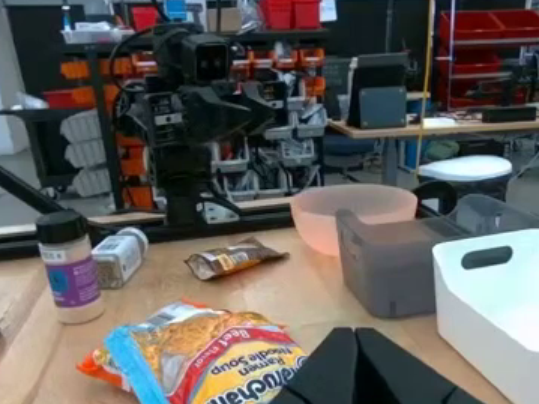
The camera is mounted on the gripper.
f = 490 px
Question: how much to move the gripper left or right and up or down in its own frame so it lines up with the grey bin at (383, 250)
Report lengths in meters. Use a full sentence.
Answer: Aligning the claw with the grey bin at (383, 250) in the gripper's own frame takes 0.065 meters right and 0.096 meters down.

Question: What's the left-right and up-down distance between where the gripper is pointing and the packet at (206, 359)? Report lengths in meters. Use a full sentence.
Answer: The gripper is lined up with the packet at (206, 359) once it moves 0.078 meters left and 0.123 meters down.

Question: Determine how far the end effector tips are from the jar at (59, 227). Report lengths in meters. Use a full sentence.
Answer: The gap from the gripper tips to the jar at (59, 227) is around 0.439 meters.

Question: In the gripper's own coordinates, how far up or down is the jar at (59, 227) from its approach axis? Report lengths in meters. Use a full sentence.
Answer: For the arm to point straight at the jar at (59, 227), its up/down shift in the gripper's frame is 0.076 meters down.

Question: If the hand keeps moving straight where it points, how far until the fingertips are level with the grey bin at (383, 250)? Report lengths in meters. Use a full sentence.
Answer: In the gripper's forward direction, the gap from the tips to the grey bin at (383, 250) measures 0.344 meters.

